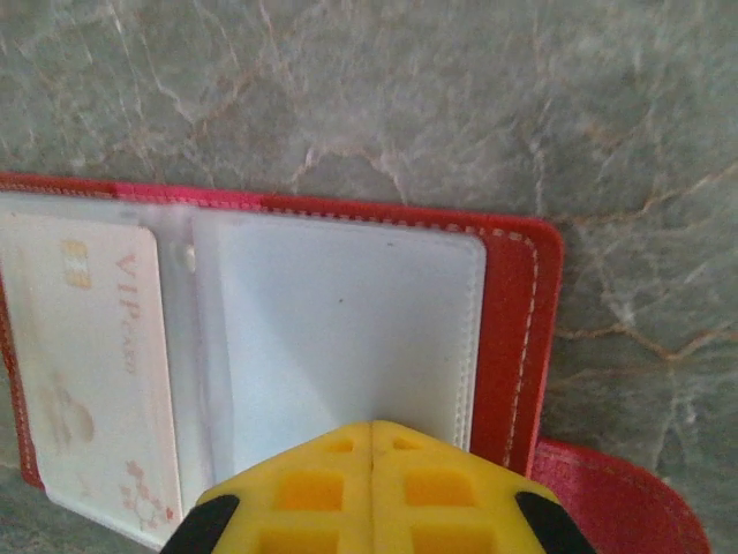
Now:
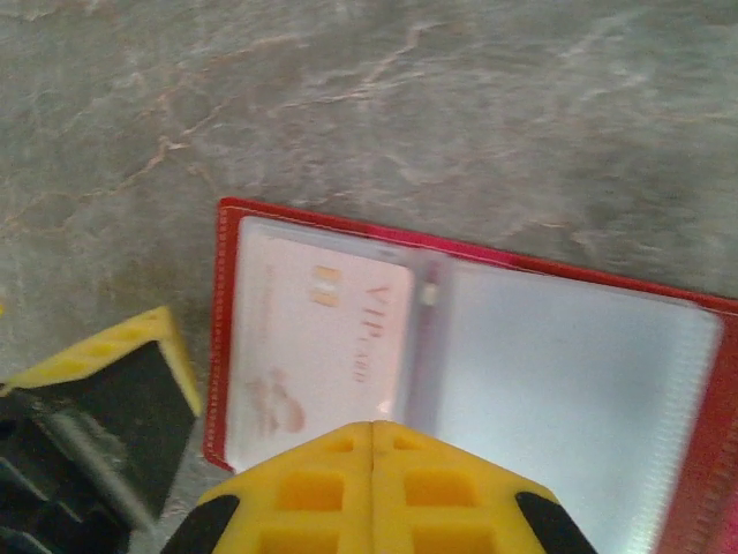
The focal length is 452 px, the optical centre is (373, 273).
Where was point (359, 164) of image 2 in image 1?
[129, 104]
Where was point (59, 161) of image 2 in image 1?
out of view
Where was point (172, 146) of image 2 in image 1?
out of view
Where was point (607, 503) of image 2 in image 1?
hidden
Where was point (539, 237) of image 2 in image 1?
[336, 170]
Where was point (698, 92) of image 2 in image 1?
out of view
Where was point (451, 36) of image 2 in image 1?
out of view
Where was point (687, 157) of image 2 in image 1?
[490, 34]
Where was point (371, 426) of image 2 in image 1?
on the gripper
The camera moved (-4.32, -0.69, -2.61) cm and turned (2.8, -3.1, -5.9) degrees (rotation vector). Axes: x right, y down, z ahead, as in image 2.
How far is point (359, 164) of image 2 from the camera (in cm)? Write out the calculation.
In image 1: (129, 104)
Lens distortion: small
With the camera's turn undone = (129, 104) rotated by (-2.8, 3.1, 5.9) degrees = (180, 111)
Disparity in x = 180 - 359 = -179 px
Pixels from centre = 180 - 373 = -193 px
Depth = (focal length * move right - pixels from centre * move ahead) / disparity = (452 * (-4.32) - (-193) * (-2.61)) / (-179) = (-1952.64 - 503.73) / (-179) = -2456.37 / (-179) = 13.7 cm
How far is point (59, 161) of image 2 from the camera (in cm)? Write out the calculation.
In image 1: out of view, so can't triangulate
Estimated depth: about 20.5 cm
